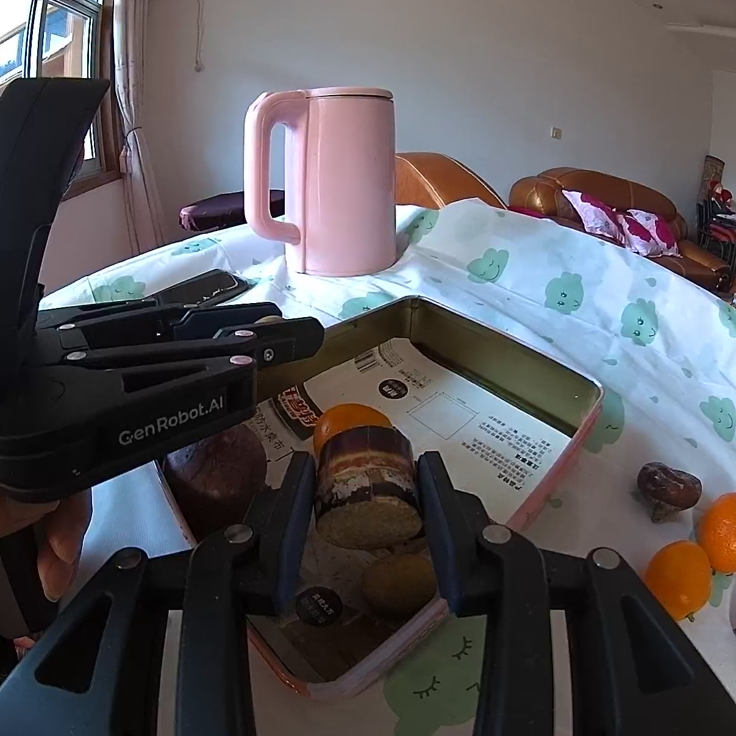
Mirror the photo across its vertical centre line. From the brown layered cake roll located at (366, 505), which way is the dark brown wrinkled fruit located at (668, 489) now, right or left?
left
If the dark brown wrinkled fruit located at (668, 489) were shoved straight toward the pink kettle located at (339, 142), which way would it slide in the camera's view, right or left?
left
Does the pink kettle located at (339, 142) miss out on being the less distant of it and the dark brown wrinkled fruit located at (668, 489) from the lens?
yes
